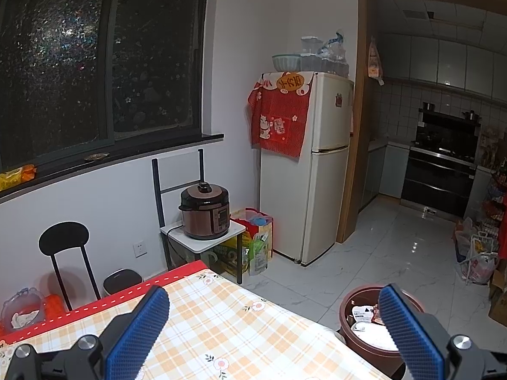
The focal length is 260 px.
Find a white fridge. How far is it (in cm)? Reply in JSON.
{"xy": [301, 192], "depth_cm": 175.4}
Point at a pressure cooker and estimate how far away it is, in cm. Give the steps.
Pixel: (204, 204)
Edge pixels: (202, 182), (206, 239)
Size in the image = sqrt((206 - 202)^2 + (239 - 182)^2) = 57 px
Actual size ≈ 31.8 cm
Distance = focal length * actual size / size in the image = 260 * 31.8 / 57 = 145.1 cm
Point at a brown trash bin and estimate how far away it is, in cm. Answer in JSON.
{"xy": [385, 360], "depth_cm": 50.7}
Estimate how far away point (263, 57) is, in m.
1.76
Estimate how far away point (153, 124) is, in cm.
145.2
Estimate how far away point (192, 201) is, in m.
1.33
